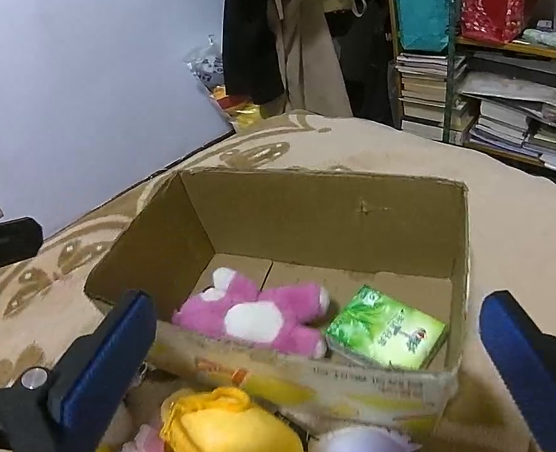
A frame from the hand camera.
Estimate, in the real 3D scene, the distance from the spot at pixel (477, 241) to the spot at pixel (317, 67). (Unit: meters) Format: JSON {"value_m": 0.947}
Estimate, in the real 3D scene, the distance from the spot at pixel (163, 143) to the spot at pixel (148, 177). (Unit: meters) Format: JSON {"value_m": 0.134}
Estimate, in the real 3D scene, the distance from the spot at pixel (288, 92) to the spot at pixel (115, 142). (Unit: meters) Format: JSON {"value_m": 0.608}
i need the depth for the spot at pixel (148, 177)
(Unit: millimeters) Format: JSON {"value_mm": 1370}
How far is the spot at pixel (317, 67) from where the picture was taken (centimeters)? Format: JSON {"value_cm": 115.1}
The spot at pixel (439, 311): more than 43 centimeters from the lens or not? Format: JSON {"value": false}
